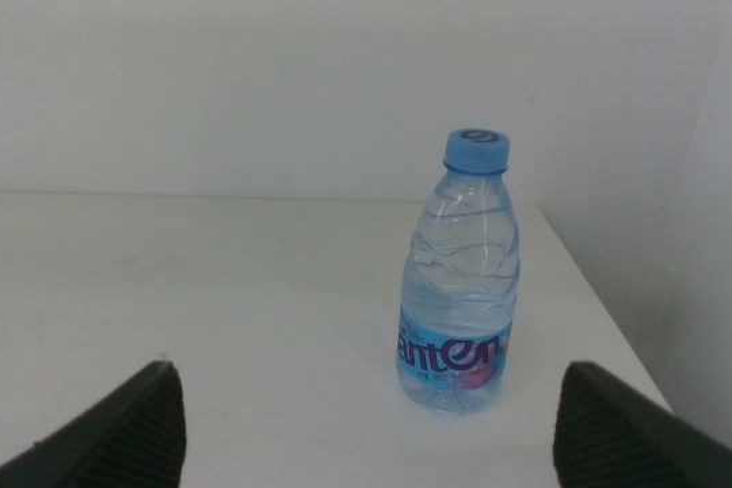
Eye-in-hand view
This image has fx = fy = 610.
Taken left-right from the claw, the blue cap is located six centimetres right.
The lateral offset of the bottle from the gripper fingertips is six centimetres right.
